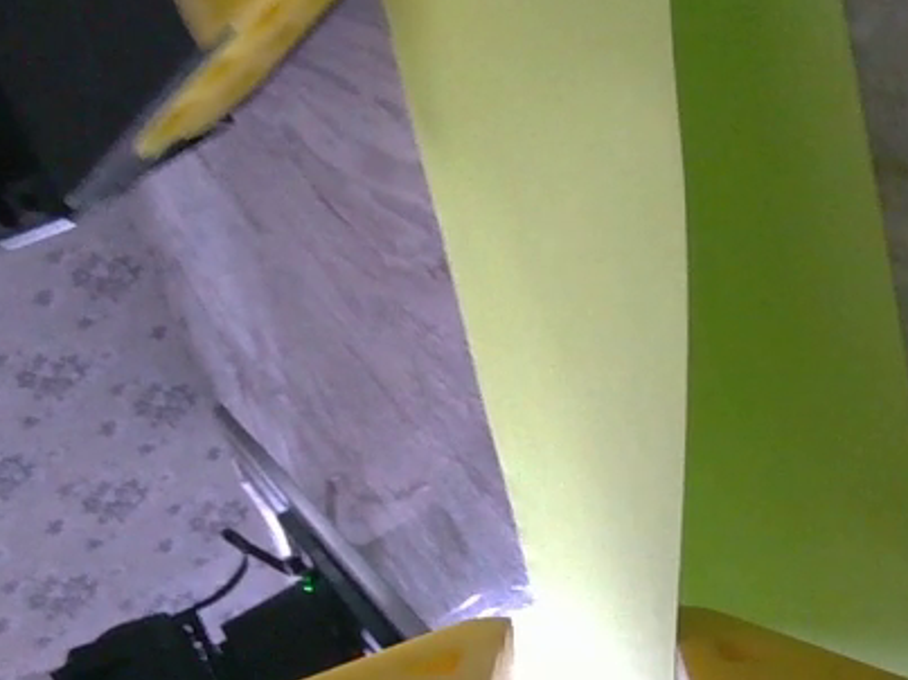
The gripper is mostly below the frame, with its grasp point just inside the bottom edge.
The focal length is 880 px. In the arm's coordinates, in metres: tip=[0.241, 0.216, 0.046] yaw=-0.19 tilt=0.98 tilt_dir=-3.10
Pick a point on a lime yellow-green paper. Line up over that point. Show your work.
Lime yellow-green paper: pixel (805, 521)
Spot straight below the gripper: (805, 514)
Gap right in the picture ≈ 0.000 m
Gap up in the picture ≈ -0.002 m
Picture right, in the arm's axes = (cos(yaw), sin(yaw)) = (cos(-0.19), sin(-0.19)) = (0.982, -0.189)
Picture up, in the arm's axes = (-sin(yaw), cos(yaw)) = (0.189, 0.982)
Move = gap right × picture right + gap up × picture up = 0.000 × (0.982, -0.189) + (-0.002) × (0.189, 0.982) = (0.000, -0.002) m
Target = tip + move = (0.241, 0.216) + (0.000, -0.002) = (0.241, 0.214) m
Distance to move = √(0.000² + (-0.002)²) = 0.002 m
Lined up before moving (within 0.02 m)? 0.002 < 0.02, so yes
